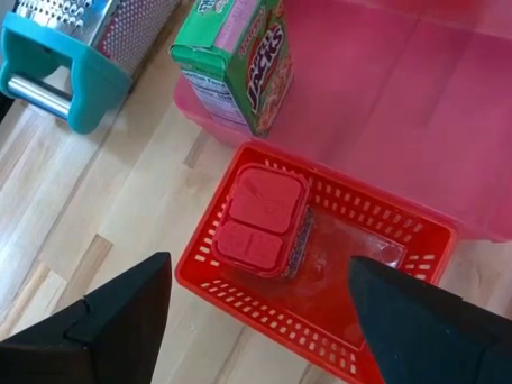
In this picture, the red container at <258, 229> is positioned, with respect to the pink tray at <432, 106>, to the left.
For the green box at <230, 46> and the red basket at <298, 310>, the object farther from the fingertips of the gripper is the red basket.
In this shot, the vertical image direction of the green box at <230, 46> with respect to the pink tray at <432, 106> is up.
